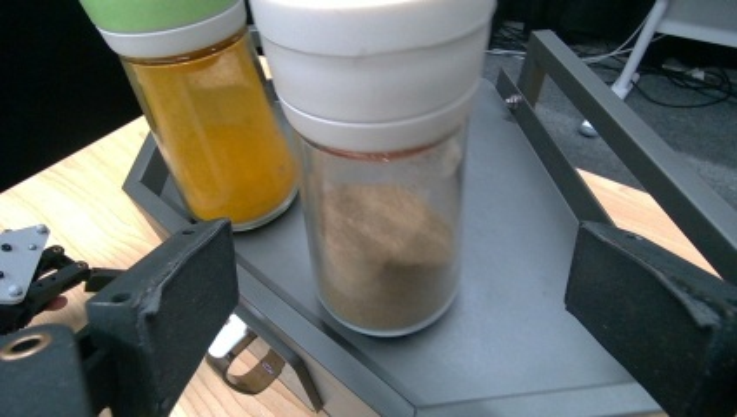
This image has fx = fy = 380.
[INFO] nearest to cam (the spot at pixel (x=444, y=200)|the spot at pixel (x=692, y=19)): the spot at pixel (x=444, y=200)
[INFO] further back: the spot at pixel (x=689, y=65) or the spot at pixel (x=424, y=207): the spot at pixel (x=689, y=65)
[INFO] the spot at pixel (x=214, y=146) camera distance: 16.7 cm
[INFO] the spot at pixel (x=697, y=275) depth estimate: 6.7 cm
[INFO] the spot at pixel (x=666, y=383) camera depth: 6.7 cm
